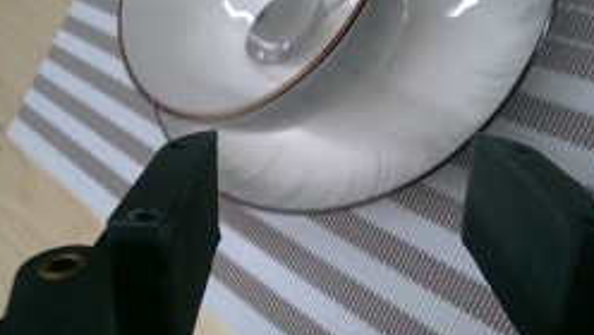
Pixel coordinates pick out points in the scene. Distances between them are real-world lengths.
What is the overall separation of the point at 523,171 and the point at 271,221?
0.158 m

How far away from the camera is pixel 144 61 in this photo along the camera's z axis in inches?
7.62

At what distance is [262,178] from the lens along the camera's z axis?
0.217 m

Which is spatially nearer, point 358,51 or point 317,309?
point 358,51

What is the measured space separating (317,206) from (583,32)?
113mm

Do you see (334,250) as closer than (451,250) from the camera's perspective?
No

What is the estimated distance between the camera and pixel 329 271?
0.700 feet

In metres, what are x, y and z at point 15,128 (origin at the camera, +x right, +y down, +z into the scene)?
(-0.192, -0.027, 0.351)

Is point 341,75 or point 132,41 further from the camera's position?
point 132,41

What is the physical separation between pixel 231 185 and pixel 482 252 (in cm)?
13.1

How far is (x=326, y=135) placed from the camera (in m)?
0.217

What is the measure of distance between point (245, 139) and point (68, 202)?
138 millimetres

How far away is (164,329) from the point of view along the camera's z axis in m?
0.074

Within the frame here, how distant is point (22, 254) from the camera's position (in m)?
0.317

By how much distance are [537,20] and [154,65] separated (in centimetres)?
13.5

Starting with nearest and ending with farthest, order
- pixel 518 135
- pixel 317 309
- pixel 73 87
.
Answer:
pixel 518 135
pixel 317 309
pixel 73 87

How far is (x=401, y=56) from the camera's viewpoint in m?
0.208

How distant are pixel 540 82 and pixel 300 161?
9.6 cm

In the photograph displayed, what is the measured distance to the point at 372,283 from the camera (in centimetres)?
20.3

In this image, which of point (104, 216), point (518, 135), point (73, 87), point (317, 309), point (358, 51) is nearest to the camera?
point (358, 51)

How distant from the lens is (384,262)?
203mm

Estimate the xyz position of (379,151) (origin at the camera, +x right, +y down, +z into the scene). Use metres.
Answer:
(0.031, -0.006, 0.199)

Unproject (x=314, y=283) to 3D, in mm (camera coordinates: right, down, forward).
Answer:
(7, 47, 216)
